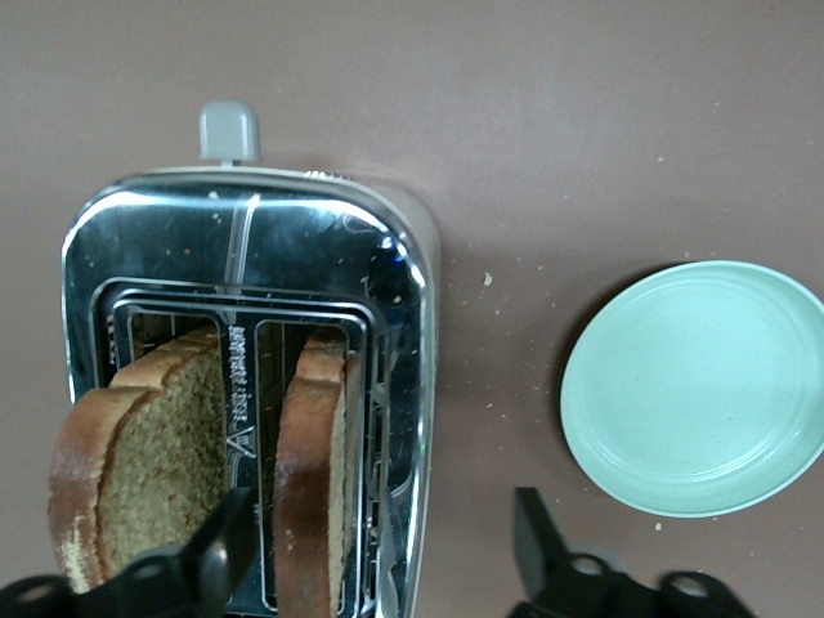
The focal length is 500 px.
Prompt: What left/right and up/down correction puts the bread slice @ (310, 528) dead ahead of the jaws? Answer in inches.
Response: Left: 1.0 inches, then down: 0.4 inches

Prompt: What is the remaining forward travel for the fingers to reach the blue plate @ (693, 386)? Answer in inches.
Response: 8.2 inches

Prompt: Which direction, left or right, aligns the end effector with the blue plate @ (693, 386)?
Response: Right

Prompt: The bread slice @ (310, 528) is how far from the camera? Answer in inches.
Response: 6.6 inches

